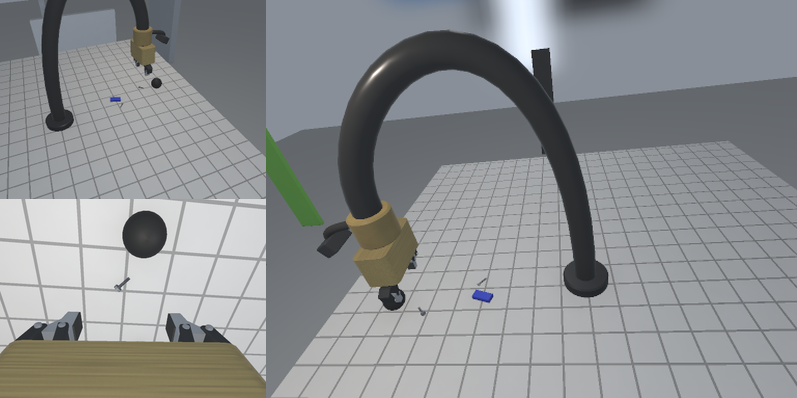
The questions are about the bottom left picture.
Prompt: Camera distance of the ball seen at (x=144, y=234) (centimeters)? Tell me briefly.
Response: Relative to the camera, the ball seen at (x=144, y=234) sits at a depth of 13.2 centimeters.

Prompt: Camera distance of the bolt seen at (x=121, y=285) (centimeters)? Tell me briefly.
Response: Relative to the camera, the bolt seen at (x=121, y=285) sits at a depth of 19.1 centimeters.

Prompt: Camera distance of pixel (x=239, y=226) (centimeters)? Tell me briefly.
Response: Relative to the camera, pixel (x=239, y=226) sits at a depth of 17.5 centimeters.

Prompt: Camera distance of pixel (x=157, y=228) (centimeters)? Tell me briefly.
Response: Relative to the camera, pixel (x=157, y=228) sits at a depth of 13.3 centimeters.

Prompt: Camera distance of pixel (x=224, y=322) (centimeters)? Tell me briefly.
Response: Relative to the camera, pixel (x=224, y=322) sits at a depth of 23.8 centimeters.

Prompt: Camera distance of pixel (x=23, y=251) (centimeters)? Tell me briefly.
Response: Relative to the camera, pixel (x=23, y=251) sits at a depth of 17.1 centimeters.

